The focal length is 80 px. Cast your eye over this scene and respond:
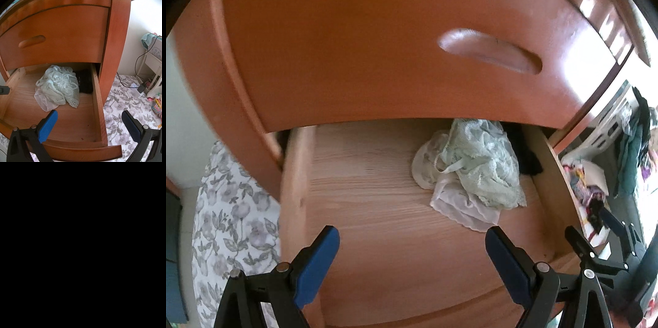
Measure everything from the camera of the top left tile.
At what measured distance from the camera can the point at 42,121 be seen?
0.255 ft

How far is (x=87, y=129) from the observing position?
0.160 meters

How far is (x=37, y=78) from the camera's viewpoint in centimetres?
30.8

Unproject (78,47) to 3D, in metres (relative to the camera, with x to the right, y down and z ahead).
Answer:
(-0.006, -0.078, 0.169)

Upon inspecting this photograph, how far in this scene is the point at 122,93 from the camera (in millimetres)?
447

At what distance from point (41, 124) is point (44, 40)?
17.6 cm

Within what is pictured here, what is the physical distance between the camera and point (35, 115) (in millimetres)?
183

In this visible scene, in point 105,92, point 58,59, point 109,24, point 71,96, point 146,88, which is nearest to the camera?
point 109,24

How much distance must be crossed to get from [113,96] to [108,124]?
18.5 cm

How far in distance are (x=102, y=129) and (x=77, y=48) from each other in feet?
0.574

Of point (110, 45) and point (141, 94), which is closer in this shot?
point (110, 45)

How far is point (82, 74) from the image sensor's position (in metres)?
0.275

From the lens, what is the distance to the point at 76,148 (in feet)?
0.204

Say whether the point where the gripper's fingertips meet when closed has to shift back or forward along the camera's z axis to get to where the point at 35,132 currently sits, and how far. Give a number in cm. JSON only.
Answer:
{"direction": "back", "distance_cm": 6.8}

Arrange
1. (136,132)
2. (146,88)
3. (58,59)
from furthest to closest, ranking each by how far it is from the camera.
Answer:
1. (146,88)
2. (58,59)
3. (136,132)

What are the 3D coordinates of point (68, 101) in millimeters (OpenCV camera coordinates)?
(-38, 57, 211)

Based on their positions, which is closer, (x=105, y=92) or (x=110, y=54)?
(x=110, y=54)

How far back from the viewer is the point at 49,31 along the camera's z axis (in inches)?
5.53

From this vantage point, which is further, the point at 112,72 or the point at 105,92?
the point at 105,92

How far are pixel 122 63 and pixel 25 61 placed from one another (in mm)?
639

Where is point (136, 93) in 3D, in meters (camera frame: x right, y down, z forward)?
(0.388, 0.080, 0.435)

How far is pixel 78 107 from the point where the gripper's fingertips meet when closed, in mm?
90

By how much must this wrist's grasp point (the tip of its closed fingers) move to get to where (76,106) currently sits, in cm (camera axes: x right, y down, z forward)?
(-2.8, 2.2, 7.9)

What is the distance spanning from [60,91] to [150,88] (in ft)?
2.112

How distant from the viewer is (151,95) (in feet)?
1.280

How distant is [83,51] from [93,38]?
0.125ft

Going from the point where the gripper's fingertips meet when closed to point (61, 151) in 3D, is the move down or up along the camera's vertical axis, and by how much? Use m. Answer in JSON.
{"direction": "down", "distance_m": 0.032}
